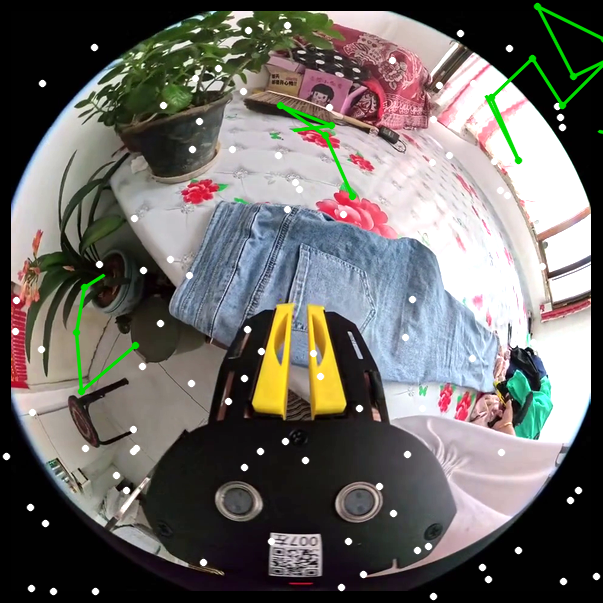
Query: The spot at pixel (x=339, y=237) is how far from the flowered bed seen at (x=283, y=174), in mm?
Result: 275 mm
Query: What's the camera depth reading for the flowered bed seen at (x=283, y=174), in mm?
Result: 401 mm
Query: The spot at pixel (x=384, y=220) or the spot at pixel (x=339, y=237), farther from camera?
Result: the spot at pixel (x=384, y=220)
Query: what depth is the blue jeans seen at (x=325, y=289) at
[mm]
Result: 318 mm
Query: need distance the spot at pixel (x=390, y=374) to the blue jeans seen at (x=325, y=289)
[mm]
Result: 247 mm
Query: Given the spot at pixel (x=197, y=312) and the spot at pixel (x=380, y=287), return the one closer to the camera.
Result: the spot at pixel (x=197, y=312)
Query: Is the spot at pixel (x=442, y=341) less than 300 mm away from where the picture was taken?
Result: no
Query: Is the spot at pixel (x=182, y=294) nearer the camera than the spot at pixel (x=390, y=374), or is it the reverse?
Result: the spot at pixel (x=182, y=294)
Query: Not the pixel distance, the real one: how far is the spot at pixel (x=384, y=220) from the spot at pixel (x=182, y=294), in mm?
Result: 557 mm
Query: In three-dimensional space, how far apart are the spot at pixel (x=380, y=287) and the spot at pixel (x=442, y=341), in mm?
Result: 296 mm
